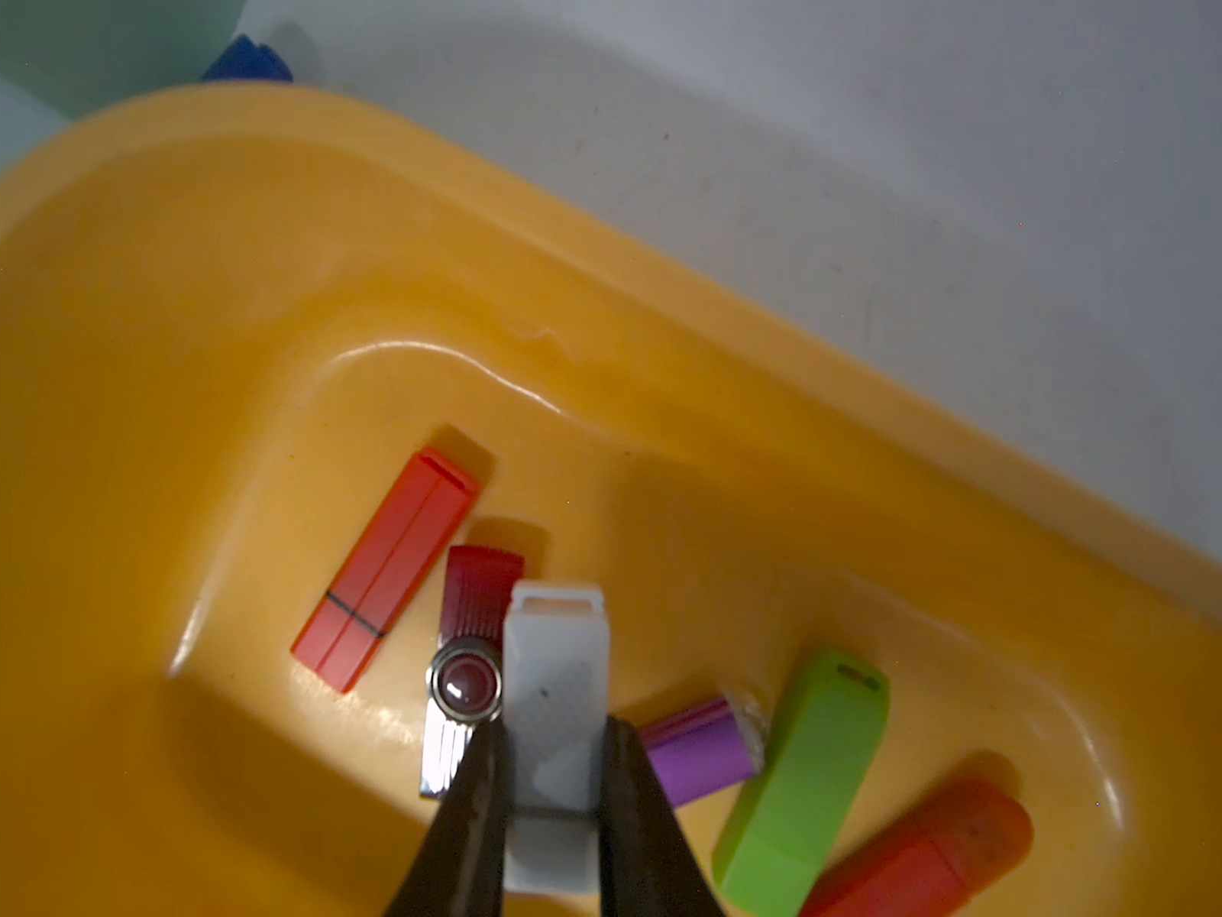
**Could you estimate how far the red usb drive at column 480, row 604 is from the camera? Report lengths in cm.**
approx. 12 centimeters

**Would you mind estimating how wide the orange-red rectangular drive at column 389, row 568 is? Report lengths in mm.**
approx. 17 millimeters

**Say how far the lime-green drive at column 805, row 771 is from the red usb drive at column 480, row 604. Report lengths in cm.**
approx. 8 centimeters

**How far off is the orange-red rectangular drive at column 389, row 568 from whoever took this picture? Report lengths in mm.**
approx. 118 millimeters

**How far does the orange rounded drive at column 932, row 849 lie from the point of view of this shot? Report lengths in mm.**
approx. 116 millimeters

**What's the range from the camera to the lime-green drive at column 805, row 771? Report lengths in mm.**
approx. 113 millimeters

